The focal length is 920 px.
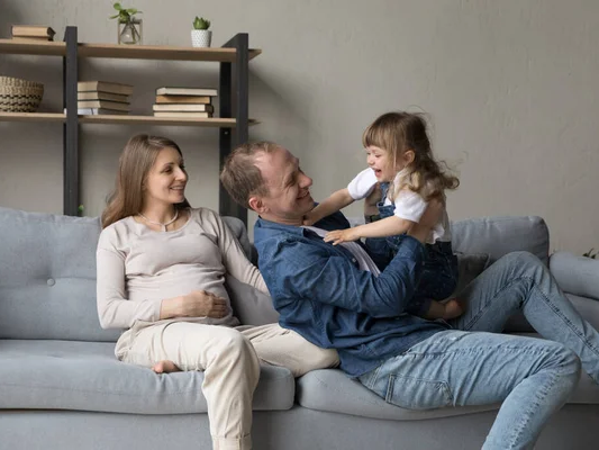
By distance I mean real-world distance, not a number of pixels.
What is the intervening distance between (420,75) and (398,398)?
2.71m

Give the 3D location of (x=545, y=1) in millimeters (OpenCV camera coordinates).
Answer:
(1286, -1166, 4794)

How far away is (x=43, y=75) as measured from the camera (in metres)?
4.35

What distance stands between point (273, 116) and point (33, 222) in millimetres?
1915

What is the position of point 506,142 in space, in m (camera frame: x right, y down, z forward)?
(1.08, -0.43, 4.79)

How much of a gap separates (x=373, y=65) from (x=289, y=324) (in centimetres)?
251

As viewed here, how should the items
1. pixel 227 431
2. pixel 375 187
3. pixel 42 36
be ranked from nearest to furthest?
1. pixel 227 431
2. pixel 375 187
3. pixel 42 36

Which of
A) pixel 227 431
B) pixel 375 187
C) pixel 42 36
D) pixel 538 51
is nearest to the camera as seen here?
pixel 227 431

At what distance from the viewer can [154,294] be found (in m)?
2.66

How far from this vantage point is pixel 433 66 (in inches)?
186

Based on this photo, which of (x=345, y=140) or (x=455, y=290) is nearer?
(x=455, y=290)

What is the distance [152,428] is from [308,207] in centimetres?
70

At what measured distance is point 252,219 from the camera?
15.0ft

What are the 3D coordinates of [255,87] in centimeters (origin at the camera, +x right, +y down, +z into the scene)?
(-22, -69, 457)

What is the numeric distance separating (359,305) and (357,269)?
119 mm

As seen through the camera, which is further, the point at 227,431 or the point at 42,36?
the point at 42,36

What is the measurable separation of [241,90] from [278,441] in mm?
2061

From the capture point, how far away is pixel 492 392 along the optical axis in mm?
2213

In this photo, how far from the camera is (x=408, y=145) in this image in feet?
8.52

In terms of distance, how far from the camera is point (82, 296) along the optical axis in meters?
2.82

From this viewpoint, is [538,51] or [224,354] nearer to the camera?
[224,354]

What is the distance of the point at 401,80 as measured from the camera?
15.4ft

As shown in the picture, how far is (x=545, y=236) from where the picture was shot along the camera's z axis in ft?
10.3
